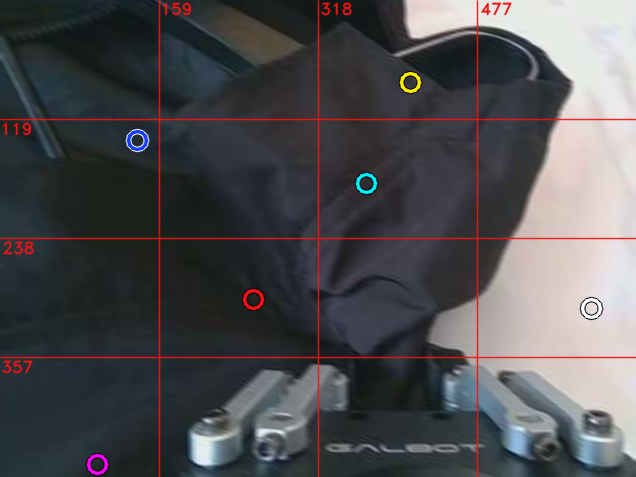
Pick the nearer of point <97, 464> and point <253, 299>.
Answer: Point <97, 464>
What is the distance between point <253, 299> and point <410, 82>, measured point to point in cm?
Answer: 10.8 cm
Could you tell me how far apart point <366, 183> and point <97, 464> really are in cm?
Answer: 11.9 cm
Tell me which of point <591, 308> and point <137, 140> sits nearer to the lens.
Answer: Point <137, 140>
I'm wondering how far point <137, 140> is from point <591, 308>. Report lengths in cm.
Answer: 24.7 cm
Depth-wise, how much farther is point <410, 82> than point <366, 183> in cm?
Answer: 3.3 cm
